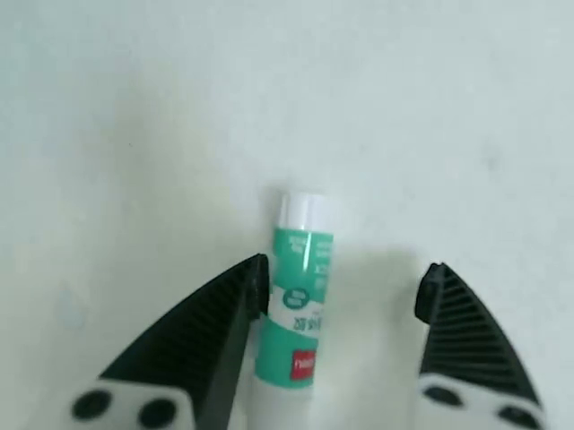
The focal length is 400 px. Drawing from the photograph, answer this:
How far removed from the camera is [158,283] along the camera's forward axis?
0.588 feet

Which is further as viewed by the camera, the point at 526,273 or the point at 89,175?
the point at 89,175

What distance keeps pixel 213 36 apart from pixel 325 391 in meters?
0.159

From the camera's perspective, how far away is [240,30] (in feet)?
0.592

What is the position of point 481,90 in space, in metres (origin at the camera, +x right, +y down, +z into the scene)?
(0.069, -0.047, 0.152)

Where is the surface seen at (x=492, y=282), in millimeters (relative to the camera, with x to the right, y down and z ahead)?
(70, 24, 145)

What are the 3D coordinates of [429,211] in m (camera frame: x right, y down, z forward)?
(0.050, -0.001, 0.153)

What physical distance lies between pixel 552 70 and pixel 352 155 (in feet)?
0.253

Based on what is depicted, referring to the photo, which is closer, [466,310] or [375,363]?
[466,310]

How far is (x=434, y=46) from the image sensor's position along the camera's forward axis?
0.520 ft

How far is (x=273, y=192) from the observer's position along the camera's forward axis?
0.557 ft

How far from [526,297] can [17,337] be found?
0.737 ft

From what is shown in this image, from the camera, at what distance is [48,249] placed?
0.196 meters

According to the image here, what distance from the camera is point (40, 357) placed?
0.627 ft

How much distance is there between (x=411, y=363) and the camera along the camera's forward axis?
0.150m

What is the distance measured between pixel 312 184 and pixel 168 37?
0.328ft

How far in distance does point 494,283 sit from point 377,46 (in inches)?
4.03

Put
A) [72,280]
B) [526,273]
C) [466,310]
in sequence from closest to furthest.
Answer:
[466,310]
[526,273]
[72,280]

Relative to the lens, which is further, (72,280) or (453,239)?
(72,280)

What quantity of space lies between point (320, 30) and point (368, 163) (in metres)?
0.061

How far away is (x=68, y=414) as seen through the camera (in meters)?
0.071

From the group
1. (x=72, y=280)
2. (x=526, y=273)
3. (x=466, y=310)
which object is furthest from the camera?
(x=72, y=280)

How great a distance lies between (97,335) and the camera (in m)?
0.185
